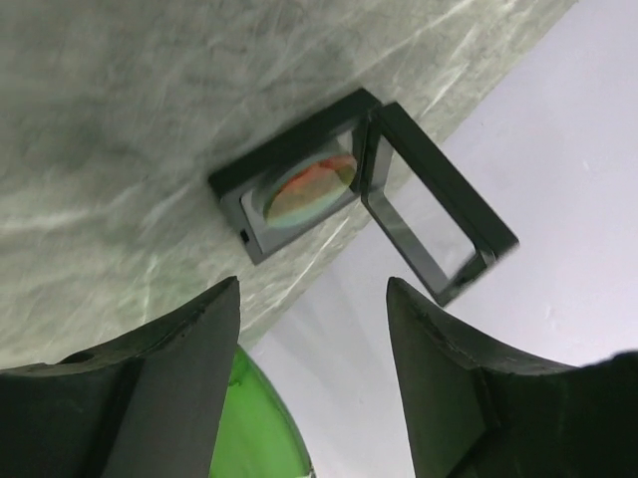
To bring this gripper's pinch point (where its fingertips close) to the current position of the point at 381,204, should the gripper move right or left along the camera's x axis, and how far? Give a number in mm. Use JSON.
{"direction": "right", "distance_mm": 32}

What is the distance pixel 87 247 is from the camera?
0.122 meters

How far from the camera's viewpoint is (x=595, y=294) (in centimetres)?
25.8

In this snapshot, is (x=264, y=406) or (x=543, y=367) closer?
(x=543, y=367)

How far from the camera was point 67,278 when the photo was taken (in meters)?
0.127

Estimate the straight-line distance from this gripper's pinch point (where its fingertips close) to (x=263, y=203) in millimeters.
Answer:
36

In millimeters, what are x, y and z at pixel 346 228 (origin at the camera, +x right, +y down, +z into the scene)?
(13, -6, 265)

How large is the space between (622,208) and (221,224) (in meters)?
0.245

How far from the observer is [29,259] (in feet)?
0.363

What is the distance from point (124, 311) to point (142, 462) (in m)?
0.108

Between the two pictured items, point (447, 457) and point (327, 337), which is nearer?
point (447, 457)

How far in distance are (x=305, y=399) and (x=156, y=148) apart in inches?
14.06

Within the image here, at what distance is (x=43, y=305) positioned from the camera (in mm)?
130

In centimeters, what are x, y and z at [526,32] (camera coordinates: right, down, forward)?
(10.4, -10.6, 20.1)

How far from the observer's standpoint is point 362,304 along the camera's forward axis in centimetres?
35.4

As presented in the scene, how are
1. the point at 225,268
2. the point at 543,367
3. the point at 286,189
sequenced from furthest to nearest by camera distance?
1. the point at 225,268
2. the point at 286,189
3. the point at 543,367

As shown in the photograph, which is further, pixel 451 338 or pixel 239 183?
pixel 239 183

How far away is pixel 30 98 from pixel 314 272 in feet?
0.766

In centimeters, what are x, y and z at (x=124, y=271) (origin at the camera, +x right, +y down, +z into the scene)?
(-7.5, 1.3, 14.4)

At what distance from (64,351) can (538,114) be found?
30.4 cm

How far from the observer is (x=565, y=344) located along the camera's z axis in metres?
0.271

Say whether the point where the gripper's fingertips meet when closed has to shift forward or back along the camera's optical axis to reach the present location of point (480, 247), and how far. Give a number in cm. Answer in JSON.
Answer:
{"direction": "back", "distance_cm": 2.3}

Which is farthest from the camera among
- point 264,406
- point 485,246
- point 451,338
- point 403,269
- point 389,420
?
point 389,420

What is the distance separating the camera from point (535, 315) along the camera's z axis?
0.916 feet

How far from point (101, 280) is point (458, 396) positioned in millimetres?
127

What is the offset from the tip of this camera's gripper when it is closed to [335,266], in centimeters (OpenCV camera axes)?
(1.3, 0.9, 21.4)

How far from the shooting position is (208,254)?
0.174 meters
